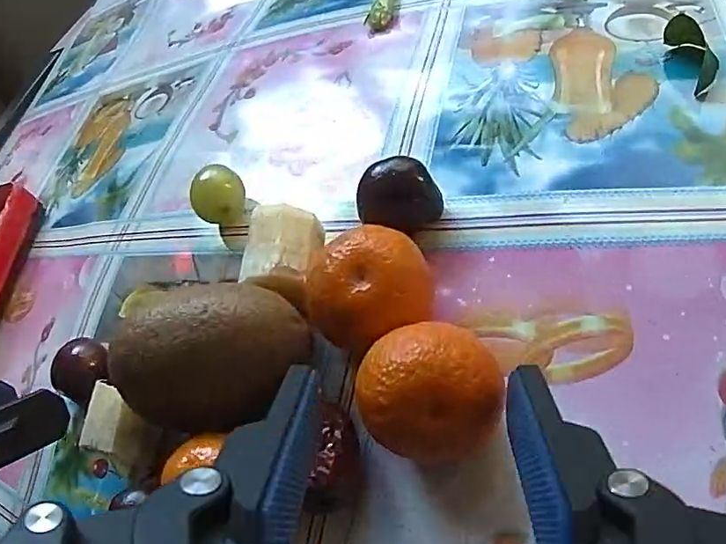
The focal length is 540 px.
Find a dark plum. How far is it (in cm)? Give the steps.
Location: (400, 194)
Edge pixels: (359, 181), (443, 208)
Span in the image = sqrt((443 - 359)^2 + (208 - 181)^2) = 88 px
Real span: about 2.9 cm
Depth = focal length * real span / span in the image = 540 * 2.9 / 88 = 17.8 cm
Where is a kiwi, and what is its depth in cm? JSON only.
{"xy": [207, 357], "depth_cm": 13.6}
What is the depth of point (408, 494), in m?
0.136
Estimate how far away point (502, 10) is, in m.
0.243
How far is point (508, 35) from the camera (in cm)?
23.1
